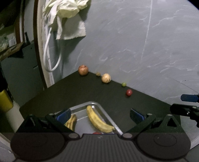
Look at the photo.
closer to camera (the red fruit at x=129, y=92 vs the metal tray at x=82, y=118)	The metal tray
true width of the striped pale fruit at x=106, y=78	5 centimetres
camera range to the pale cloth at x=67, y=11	30 centimetres
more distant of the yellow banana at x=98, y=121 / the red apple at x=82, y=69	The red apple
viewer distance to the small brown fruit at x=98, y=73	55 centimetres
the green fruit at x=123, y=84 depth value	49 centimetres
